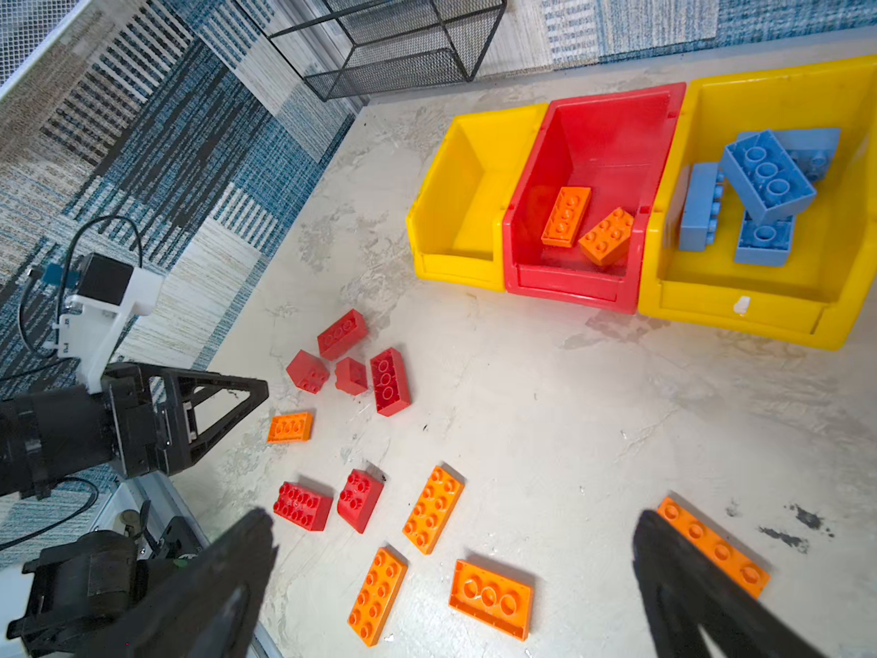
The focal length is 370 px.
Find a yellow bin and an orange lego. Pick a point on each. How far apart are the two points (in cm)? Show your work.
Yellow bin: pixel (796, 302), depth: about 23.8 cm
Orange lego: pixel (489, 597), depth: about 28.9 cm
Offset in the image plane: about 28.7 cm
Depth offset = 28.9 - 23.8 = 5.1 cm
Straight-line distance = sqrt(offset in the image plane^2 + depth offset^2) = sqrt(28.7^2 + 5.1^2) = 29.1 cm
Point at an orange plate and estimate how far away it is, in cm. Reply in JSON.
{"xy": [442, 489], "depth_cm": 34.0}
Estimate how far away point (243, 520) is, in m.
0.09
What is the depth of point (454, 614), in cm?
30.3
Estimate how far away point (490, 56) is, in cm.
57.2
